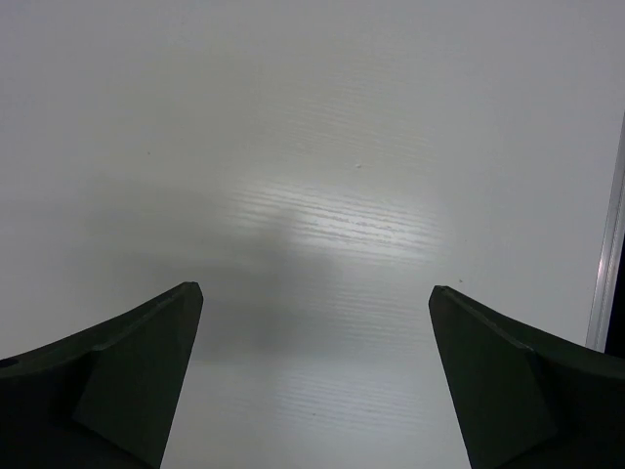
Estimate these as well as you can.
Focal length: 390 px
Prompt: Which lies at a shorter distance from the camera: the spot at pixel x=29, y=59 or the spot at pixel x=546, y=250?
(A) the spot at pixel x=546, y=250 (B) the spot at pixel x=29, y=59
Response: B

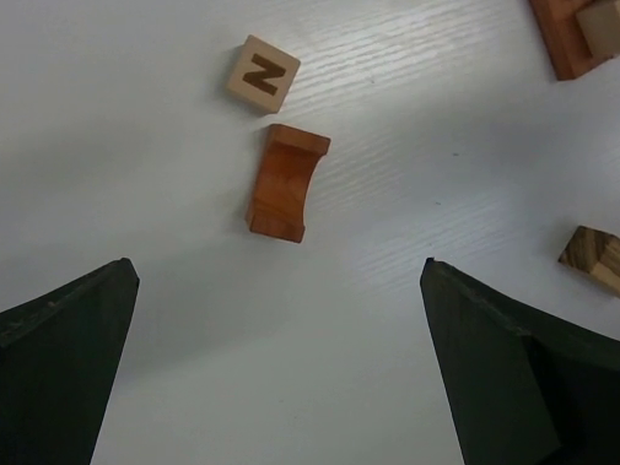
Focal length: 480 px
Prompt: Which lies at a shorter distance from the camera: the spot at pixel x=516, y=365 or the spot at pixel x=307, y=74?
(A) the spot at pixel x=516, y=365 (B) the spot at pixel x=307, y=74
Response: A

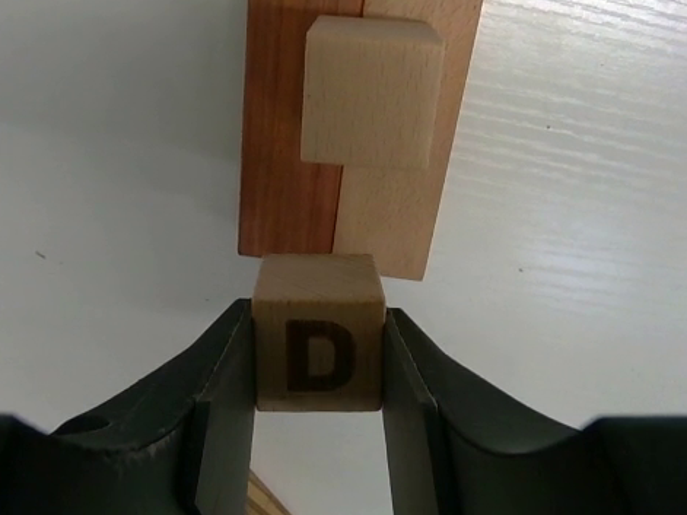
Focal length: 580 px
Prompt: Which lies at a shorter distance from the camera: the spot at pixel x=312, y=159 or the spot at pixel x=32, y=146?
(A) the spot at pixel x=32, y=146 (B) the spot at pixel x=312, y=159
Response: B

